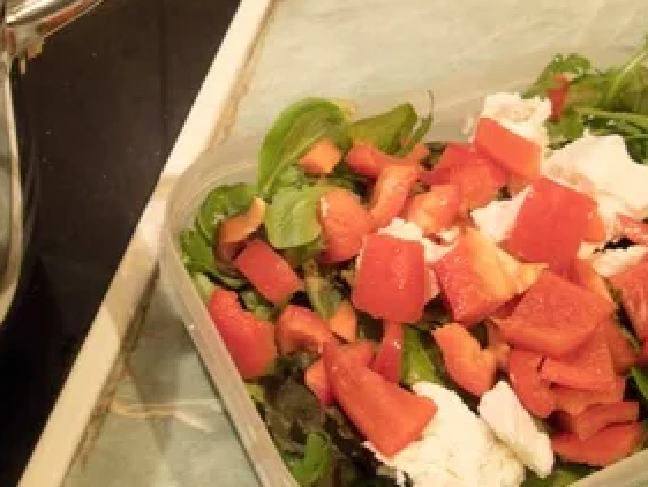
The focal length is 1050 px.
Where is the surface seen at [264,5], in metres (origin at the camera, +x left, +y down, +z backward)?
(0.05, -0.18, -0.80)

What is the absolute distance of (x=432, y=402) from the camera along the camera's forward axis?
530 millimetres

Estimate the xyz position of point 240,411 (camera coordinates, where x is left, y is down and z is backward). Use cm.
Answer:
(4, 9, -54)

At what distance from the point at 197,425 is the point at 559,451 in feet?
0.63

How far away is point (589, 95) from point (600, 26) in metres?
0.18

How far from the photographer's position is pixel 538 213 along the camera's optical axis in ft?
1.93

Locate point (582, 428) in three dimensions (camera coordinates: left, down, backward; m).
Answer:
(-0.13, 0.09, -0.55)

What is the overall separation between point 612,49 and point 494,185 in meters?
0.19

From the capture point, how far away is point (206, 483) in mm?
570

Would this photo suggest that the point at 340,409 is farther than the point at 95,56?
No

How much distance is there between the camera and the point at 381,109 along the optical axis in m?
0.68

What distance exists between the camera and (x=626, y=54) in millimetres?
745

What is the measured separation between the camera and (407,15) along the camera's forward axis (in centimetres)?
83

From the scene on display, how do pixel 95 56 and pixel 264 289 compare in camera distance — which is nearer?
pixel 264 289

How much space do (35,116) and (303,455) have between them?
0.33m

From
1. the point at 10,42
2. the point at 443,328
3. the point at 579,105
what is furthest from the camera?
the point at 579,105

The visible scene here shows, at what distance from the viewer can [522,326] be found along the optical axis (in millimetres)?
559

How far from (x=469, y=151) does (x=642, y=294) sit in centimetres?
13

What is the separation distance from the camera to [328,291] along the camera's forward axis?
589 mm

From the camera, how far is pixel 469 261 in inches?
22.6

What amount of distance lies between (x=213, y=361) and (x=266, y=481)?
0.22 ft

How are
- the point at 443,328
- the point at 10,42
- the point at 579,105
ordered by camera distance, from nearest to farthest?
1. the point at 10,42
2. the point at 443,328
3. the point at 579,105

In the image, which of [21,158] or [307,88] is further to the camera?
[307,88]
